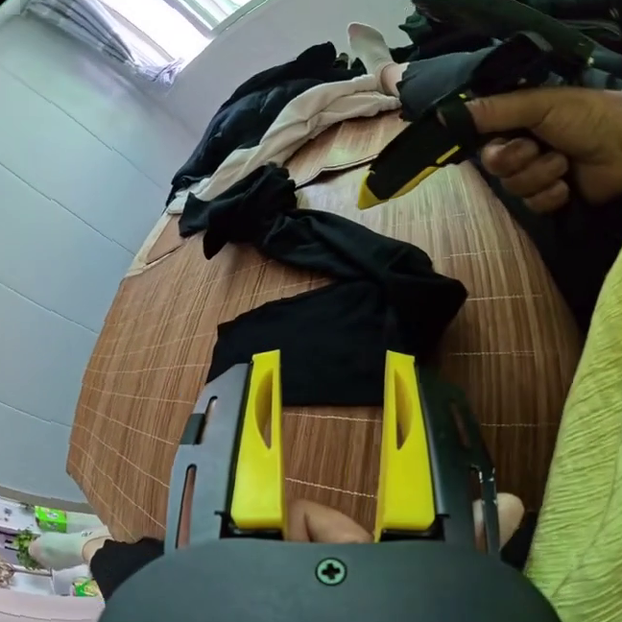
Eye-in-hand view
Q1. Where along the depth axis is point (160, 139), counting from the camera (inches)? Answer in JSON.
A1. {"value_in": 78.8}

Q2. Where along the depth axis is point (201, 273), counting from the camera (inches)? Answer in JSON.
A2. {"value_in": 26.8}

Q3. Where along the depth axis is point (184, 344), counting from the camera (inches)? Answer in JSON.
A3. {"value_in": 21.9}

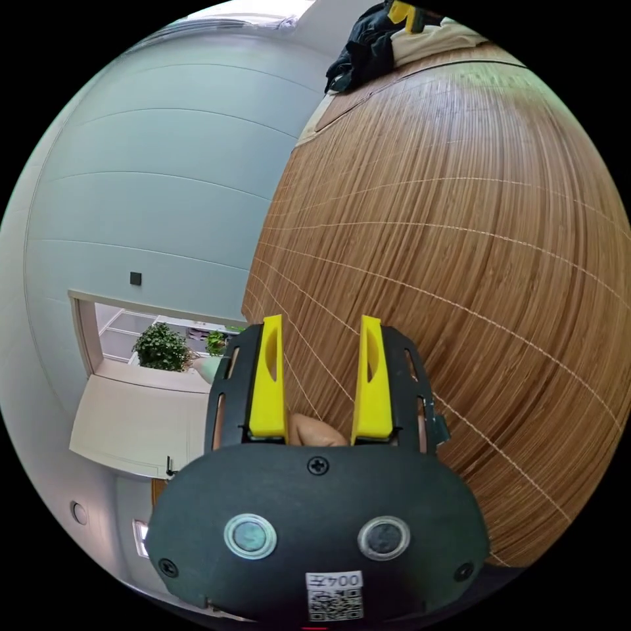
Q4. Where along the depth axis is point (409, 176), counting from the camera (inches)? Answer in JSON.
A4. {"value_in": 7.4}

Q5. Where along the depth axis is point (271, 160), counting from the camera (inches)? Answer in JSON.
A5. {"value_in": 44.5}

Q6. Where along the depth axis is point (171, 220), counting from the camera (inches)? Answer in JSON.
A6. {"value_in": 41.1}

